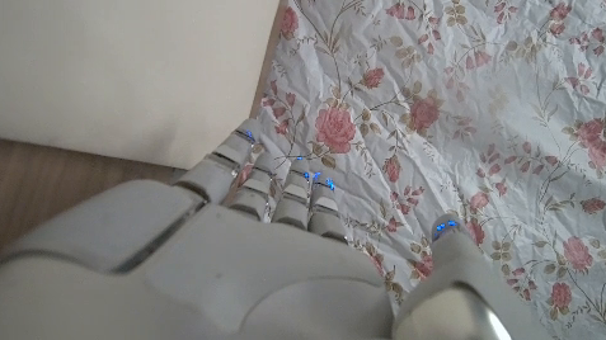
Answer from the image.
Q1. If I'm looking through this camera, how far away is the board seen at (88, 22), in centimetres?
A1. Approximately 12.0 cm

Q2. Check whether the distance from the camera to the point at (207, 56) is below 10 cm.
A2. No

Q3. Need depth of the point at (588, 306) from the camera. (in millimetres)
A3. Approximately 529 mm

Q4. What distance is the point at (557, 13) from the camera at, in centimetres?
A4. Approximately 49.8 cm

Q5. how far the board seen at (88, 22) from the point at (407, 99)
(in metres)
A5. Approximately 0.506 m

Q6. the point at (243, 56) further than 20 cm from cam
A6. Yes

